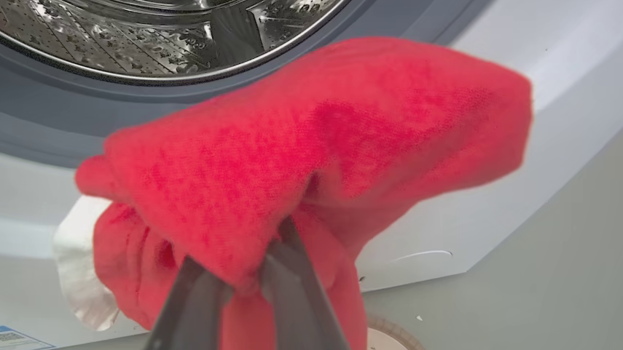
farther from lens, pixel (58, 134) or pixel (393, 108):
pixel (58, 134)
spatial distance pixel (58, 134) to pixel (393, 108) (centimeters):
19
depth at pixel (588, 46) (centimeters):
22
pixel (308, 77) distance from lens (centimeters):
8
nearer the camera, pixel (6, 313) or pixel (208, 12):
pixel (6, 313)
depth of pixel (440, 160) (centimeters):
9
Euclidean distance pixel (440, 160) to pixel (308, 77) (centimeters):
4
